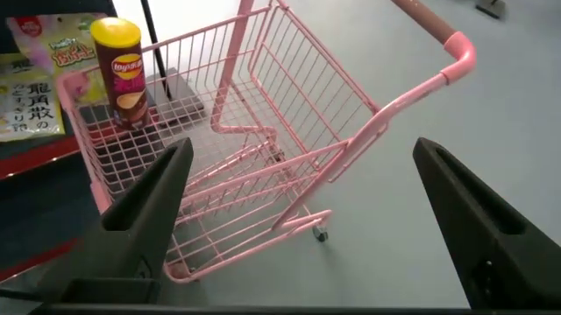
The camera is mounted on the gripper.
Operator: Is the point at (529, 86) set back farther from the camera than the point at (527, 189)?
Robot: yes
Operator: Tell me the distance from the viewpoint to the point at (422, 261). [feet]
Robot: It's roughly 4.0 feet from the lens.
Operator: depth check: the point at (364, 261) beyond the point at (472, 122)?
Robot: no
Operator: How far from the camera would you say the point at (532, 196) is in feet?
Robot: Its depth is about 4.9 feet.
